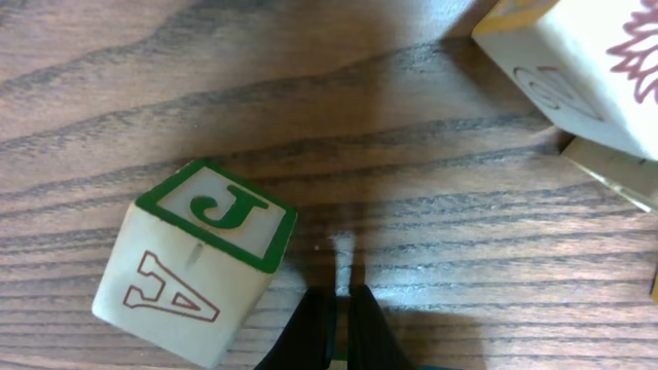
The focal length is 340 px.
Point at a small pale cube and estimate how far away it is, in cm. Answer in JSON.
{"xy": [207, 229], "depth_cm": 6.4}
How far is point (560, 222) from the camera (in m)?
0.09
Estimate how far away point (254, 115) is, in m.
0.08
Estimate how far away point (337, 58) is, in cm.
7.5
